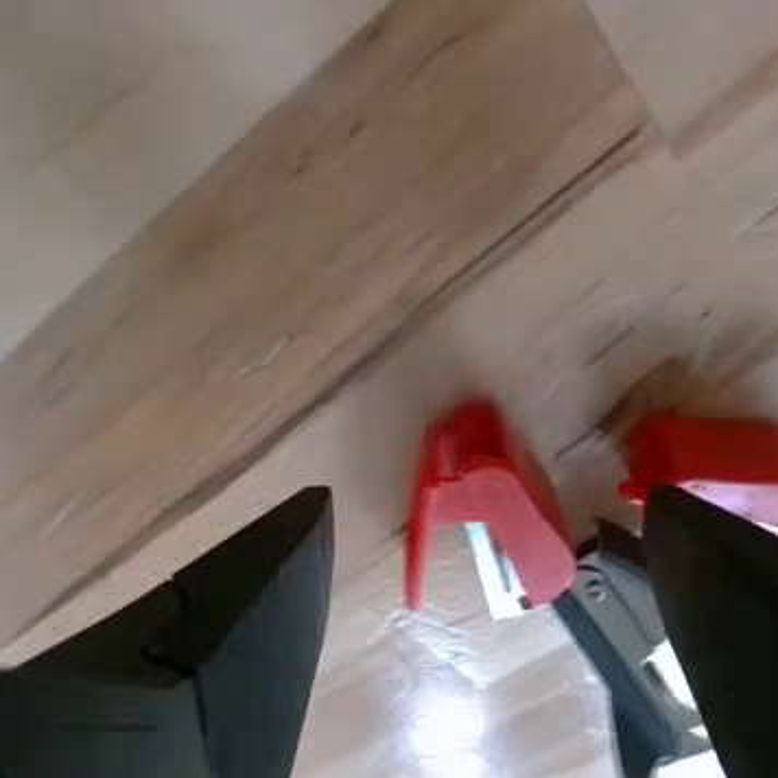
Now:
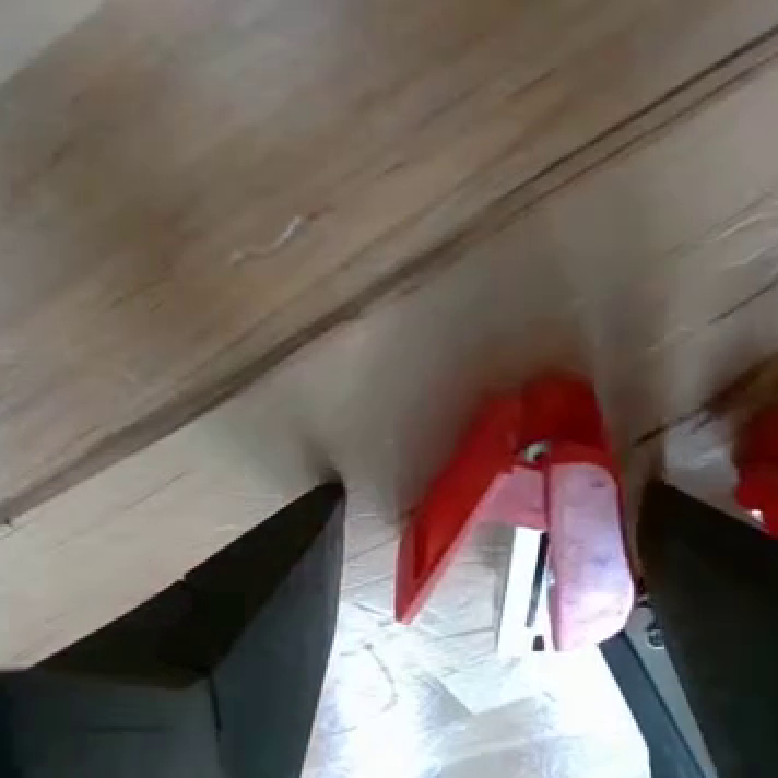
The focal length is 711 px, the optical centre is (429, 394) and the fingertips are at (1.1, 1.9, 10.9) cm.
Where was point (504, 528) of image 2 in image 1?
[468, 534]
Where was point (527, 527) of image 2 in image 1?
[474, 521]
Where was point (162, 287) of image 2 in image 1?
[197, 396]
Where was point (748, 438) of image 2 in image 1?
[632, 444]
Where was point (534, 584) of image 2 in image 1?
[497, 560]
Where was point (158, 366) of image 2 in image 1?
[201, 449]
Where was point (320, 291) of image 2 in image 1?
[303, 386]
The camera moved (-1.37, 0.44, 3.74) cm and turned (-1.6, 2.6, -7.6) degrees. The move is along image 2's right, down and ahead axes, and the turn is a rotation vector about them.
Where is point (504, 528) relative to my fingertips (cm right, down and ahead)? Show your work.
Match in image 1: (468, 534)
Lens distortion: small
Corrected for the turn = (468, 534) rotated by (1.6, -2.6, 7.6) degrees = (418, 515)
Disparity in x = 418 − 504 = -86 px
Pixels from centre = 418 − 429 = -11 px
Depth = (focal length × move right − pixels from centre × move ahead) ÷ disparity = (711 × (-1.37) − (-11) × 3.74) ÷ (-86) = (-974.07 − (-41.14)) ÷ (-86) = -932.93 ÷ (-86) = 10.8 cm
Right of the camera = (x − centre x) × depth ÷ focal length = (504 − 429) × 10.8 ÷ 711 = 1.1 cm
Down from the camera = (y − centre y) × depth ÷ focal length = (528 − 394) × 10.8 ÷ 711 = 2.0 cm
From the fingertips = (right, down, depth) − fingertips = (1.1, 2.0, 10.8) − (1.1, 1.9, 10.9) = (0.0, 0.1, -0.1) cm
Would the fingertips close on that exact spot? yes
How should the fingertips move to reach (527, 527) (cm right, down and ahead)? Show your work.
Match in image 1: (474, 521)
Lens distortion: small
Corrected for the turn = (474, 521) rotated by (1.6, -2.6, 7.6) degrees = (426, 503)
Disparity in x = 426 − 527 = -101 px
Pixels from centre = 426 − 429 = -3 px
Depth = (focal length × move right − pixels from centre × move ahead) ÷ disparity = (711 × (-1.37) − (-3) × 3.74) ÷ (-101) = (-974.07 − (-11.22)) ÷ (-101) = -962.85 ÷ (-101) = 9.5 cm
Right of the camera = (x − centre x) × depth ÷ focal length = (527 − 429) × 9.5 ÷ 711 = 1.3 cm
Down from the camera = (y − centre y) × depth ÷ focal length = (527 − 394) × 9.5 ÷ 711 = 1.8 cm
From the fingertips = (right, down, depth) − fingertips = (1.3, 1.8, 9.5) − (1.1, 1.9, 10.9) = (0.2, -0.1, -1.4) cm
Would the fingertips close on that exact spot? yes
